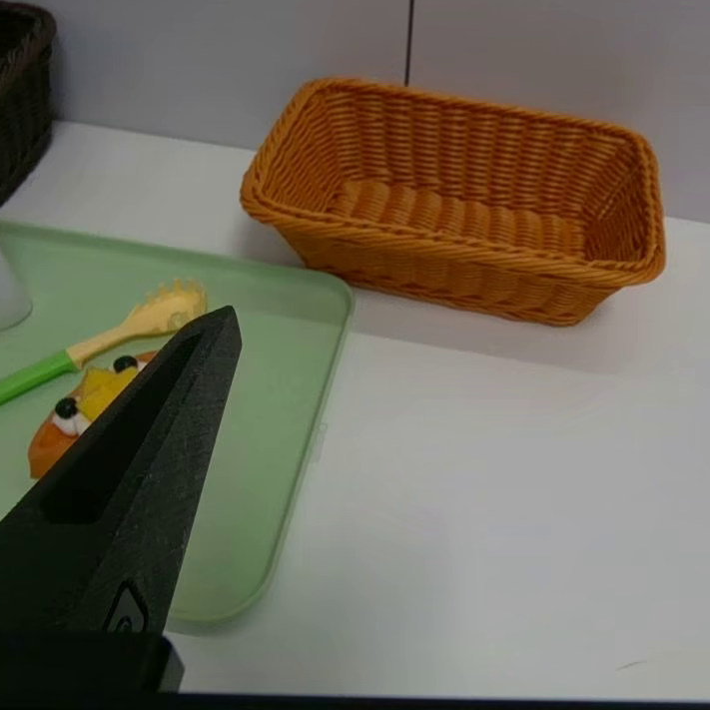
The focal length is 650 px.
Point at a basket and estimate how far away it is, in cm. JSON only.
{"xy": [469, 204], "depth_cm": 57.1}
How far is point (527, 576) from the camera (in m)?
0.366
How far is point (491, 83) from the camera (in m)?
0.536
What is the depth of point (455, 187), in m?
0.572
